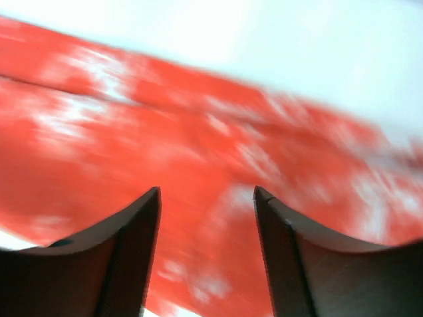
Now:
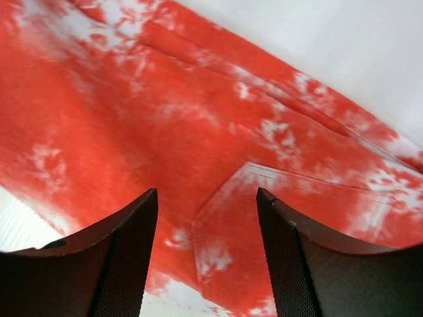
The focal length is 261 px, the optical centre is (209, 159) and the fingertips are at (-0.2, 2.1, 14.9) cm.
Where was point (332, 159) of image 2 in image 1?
[318, 174]
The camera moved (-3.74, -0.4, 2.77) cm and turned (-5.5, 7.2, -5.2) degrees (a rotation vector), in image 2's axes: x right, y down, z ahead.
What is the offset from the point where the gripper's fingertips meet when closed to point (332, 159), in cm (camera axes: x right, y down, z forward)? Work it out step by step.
Same point in image 1: (318, 174)
Lens distortion: small
Corrected for the turn = (318, 174) rotated by (5.5, -7.2, 5.2) degrees = (280, 157)
Disparity in x = 280 - 332 = -52 px
Pixels from centre = 280 - 209 = 71 px
Depth = (focal length * move right - pixels from centre * move ahead) / disparity = (261 * (-3.74) - 71 * 2.77) / (-52) = (-976.14 - 196.67) / (-52) = -1172.81 / (-52) = 22.6 cm
Right of the camera = (x - centre x) * depth / focal length = (332 - 209) * 22.6 / 261 = 10.7 cm
Down from the camera = (y - centre y) * depth / focal length = (159 - 159) * 22.6 / 261 = 0.0 cm
From the fingertips = (right, down, depth) - fingertips = (10.7, 0.0, 22.6) - (-0.2, 2.1, 14.9) = (10.9, -2.1, 7.7) cm
Is that point where the fingertips would close? no
